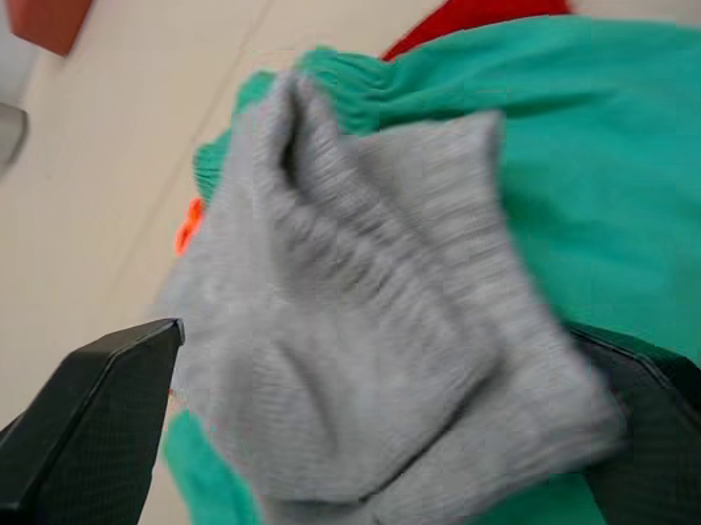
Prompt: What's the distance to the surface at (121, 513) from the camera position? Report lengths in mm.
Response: 72

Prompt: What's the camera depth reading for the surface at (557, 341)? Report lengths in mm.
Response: 79

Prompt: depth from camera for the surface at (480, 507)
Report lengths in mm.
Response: 77

